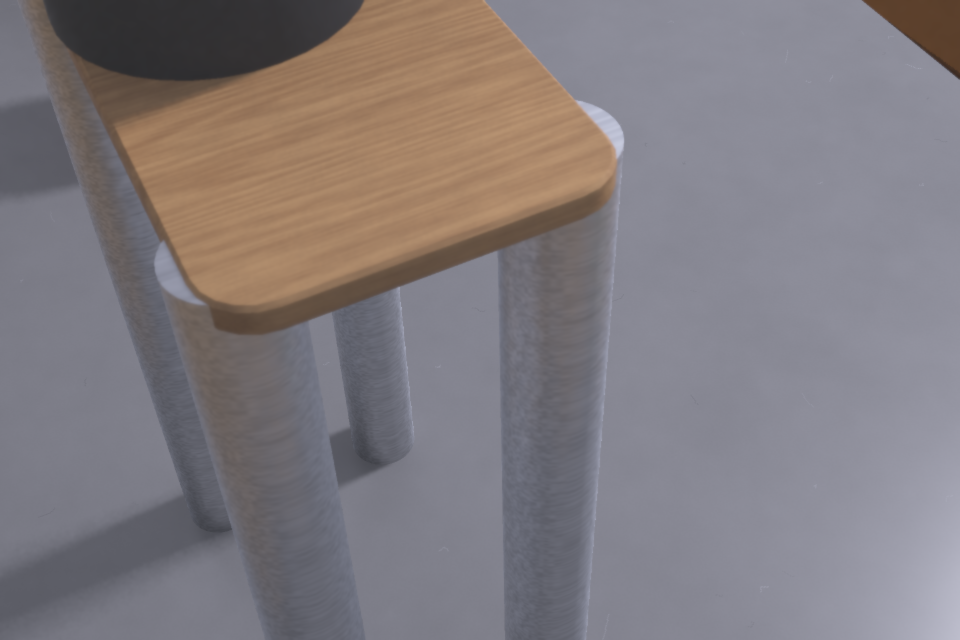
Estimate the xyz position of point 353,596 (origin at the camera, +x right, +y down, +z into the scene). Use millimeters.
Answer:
(-32, 71, 328)

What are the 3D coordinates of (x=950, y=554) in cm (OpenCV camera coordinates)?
(18.4, 9.2, 50.0)

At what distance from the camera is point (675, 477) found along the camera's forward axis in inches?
20.78

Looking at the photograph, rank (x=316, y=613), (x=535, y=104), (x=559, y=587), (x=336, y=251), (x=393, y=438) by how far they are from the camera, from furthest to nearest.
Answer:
(x=393, y=438) > (x=559, y=587) > (x=316, y=613) > (x=535, y=104) > (x=336, y=251)

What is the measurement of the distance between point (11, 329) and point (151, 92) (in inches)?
13.98

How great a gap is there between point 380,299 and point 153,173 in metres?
0.212

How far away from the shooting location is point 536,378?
0.982 feet

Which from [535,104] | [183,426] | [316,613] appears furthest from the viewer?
[183,426]

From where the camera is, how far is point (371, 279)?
23.8 cm

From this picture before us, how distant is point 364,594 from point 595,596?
0.292 ft

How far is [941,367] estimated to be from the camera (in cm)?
56.4

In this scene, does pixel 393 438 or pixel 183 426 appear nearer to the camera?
pixel 183 426

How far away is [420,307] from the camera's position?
1.957ft

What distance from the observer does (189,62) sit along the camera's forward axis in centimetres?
27.3

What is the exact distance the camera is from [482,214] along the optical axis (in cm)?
24.6

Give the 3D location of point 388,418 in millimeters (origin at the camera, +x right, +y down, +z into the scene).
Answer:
(-37, 40, 514)

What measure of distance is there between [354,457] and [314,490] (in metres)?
0.257

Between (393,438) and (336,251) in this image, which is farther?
(393,438)

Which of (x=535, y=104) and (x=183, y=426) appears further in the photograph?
(x=183, y=426)

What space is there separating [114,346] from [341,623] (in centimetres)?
29.7

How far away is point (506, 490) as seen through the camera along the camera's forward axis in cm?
34.4

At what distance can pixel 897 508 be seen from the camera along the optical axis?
20.27 inches

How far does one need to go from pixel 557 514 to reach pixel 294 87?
13.5 cm
